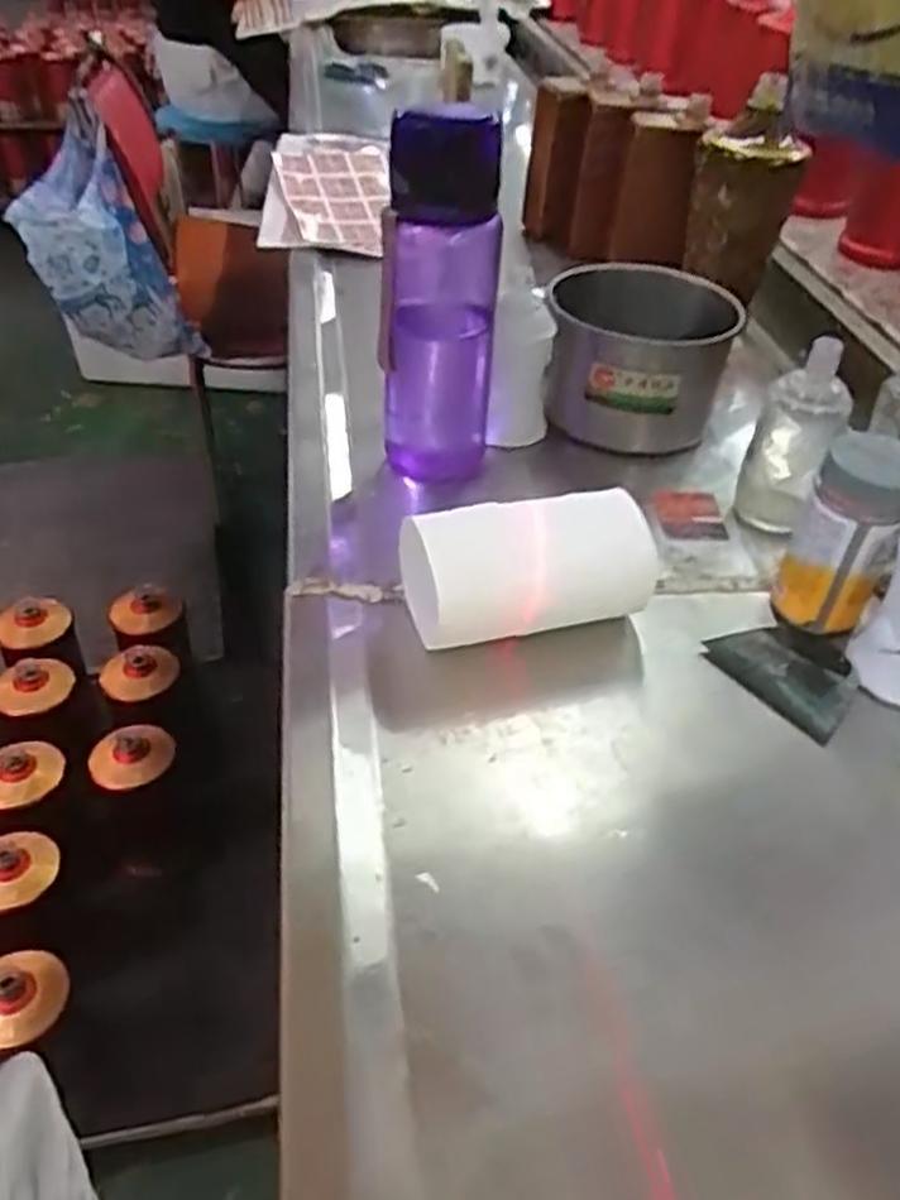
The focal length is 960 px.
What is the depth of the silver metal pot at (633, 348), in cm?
71.8
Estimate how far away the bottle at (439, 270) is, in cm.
61.5
